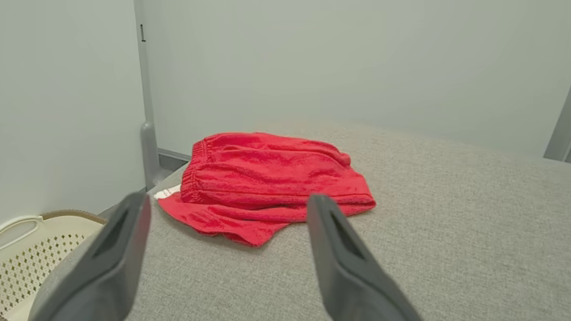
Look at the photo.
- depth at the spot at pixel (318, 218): 103 mm.
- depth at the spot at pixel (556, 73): 803 mm.
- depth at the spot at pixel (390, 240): 357 mm.
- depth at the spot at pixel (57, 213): 739 mm.
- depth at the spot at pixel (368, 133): 596 mm.
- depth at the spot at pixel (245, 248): 339 mm.
